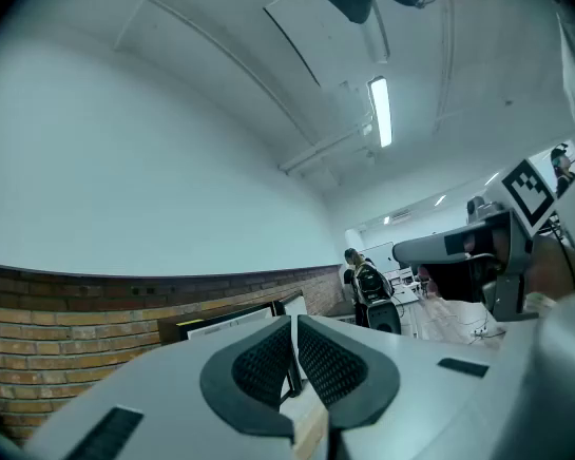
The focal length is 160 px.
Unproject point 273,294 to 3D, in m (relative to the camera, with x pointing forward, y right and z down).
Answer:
(1.313, -0.122, 0.562)

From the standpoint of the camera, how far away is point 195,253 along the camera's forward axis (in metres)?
0.76

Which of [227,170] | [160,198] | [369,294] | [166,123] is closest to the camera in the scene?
[160,198]

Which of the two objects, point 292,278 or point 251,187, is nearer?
point 251,187

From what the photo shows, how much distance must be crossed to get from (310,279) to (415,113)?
3.00 meters

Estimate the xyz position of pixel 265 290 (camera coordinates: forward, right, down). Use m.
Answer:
(1.254, -0.186, 0.500)

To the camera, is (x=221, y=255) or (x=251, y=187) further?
(x=251, y=187)

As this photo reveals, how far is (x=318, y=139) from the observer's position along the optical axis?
2.15m

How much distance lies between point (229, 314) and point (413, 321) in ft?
8.39

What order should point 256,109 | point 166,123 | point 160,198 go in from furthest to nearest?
point 256,109 > point 166,123 > point 160,198

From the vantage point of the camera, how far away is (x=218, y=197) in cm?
102.2

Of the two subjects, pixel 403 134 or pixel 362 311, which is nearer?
pixel 362 311

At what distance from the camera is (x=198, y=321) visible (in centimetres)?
40.4

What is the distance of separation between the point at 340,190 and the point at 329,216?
2.050 feet

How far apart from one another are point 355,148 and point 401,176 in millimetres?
1205

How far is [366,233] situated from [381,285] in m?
3.26

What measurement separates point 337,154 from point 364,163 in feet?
2.61

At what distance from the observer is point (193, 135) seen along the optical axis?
98.0 centimetres

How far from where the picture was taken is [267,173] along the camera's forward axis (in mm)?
1716

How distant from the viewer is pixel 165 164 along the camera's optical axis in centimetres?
74.6

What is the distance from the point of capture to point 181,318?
675 mm

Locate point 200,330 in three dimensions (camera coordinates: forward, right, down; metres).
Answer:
(0.397, -0.264, 0.300)

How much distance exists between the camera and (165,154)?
29.80 inches
